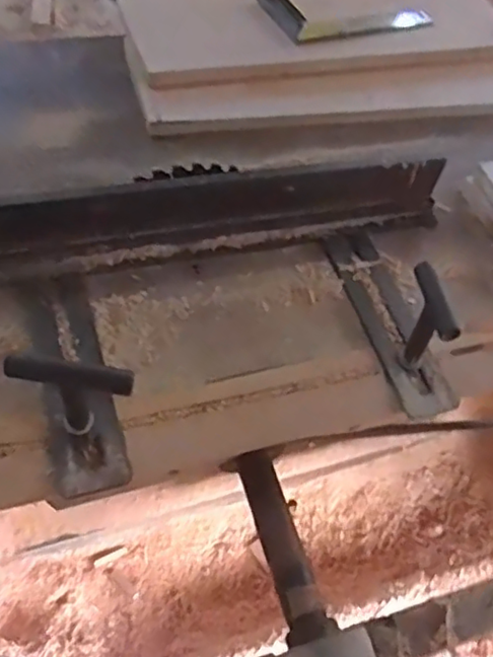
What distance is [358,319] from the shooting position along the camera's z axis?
0.701 metres

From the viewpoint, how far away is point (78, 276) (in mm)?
692

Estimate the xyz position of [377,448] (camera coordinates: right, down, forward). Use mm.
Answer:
(287, 262, 1378)

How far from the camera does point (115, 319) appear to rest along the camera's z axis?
26.33 inches

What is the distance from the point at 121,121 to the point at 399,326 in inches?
17.58

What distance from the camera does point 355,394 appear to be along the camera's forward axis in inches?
25.49

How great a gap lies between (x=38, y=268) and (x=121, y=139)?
0.243 meters

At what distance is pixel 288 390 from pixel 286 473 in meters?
0.727

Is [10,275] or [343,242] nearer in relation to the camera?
[10,275]

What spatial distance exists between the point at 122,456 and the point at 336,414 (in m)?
0.217

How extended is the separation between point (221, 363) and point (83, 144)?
36.5 centimetres

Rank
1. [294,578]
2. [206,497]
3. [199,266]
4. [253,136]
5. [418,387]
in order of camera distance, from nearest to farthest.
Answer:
[294,578] → [418,387] → [199,266] → [253,136] → [206,497]

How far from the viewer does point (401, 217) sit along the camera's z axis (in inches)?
31.73

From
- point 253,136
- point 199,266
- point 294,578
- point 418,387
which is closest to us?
point 294,578

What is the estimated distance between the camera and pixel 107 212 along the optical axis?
68.0cm

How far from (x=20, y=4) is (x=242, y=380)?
2219mm

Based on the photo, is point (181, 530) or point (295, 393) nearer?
point (295, 393)

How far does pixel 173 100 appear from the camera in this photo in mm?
862

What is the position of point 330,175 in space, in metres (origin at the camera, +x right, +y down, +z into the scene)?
(0.094, -0.171, 0.728)

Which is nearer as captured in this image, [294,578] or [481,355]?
[294,578]

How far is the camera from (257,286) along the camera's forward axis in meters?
0.716

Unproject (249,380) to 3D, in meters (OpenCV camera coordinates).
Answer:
(0.003, 0.053, 0.645)

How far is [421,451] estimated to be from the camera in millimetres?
1424
